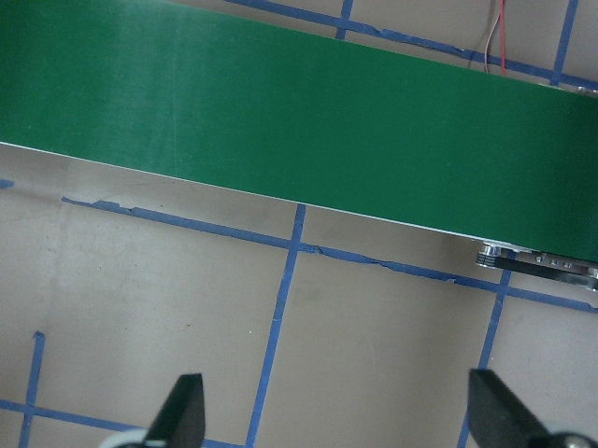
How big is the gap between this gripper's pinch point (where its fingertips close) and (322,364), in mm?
341

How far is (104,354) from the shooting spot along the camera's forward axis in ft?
1.563

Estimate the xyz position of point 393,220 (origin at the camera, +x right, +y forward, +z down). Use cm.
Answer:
(8.5, 39.8, -0.3)

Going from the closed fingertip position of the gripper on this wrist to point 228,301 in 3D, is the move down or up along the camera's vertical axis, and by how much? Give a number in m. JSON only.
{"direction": "down", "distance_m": 0.027}

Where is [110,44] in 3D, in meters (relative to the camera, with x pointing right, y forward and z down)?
(-0.167, 0.381, -0.158)

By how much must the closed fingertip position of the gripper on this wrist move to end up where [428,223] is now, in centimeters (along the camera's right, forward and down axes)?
(10.5, 23.9, -5.8)

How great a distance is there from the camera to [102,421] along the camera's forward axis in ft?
1.585

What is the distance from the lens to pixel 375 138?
39.4 centimetres

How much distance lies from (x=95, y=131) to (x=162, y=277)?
0.168 m

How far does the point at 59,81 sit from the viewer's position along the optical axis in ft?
1.250

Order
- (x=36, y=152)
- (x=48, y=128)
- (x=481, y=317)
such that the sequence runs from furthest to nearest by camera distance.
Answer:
(x=481, y=317)
(x=36, y=152)
(x=48, y=128)

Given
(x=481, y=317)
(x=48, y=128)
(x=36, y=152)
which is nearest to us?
(x=48, y=128)

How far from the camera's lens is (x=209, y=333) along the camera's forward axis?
1.570 feet

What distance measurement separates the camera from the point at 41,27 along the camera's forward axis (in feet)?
1.240

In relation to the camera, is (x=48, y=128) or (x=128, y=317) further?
(x=128, y=317)

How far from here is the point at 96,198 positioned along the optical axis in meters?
0.461

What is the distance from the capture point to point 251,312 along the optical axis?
0.478 metres

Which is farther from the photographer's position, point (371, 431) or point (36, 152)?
point (371, 431)

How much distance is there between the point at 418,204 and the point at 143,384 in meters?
0.352

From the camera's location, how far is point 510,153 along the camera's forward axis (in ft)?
1.308

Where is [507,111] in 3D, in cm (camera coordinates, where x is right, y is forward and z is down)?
(18.9, 39.6, -10.3)

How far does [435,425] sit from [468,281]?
17.0cm

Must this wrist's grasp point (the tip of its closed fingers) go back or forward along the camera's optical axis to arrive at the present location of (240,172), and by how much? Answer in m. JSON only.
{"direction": "forward", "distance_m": 0.231}

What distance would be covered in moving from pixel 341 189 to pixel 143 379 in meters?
0.306

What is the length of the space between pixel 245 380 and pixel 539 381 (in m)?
0.336

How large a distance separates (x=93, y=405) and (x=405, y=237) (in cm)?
39.3
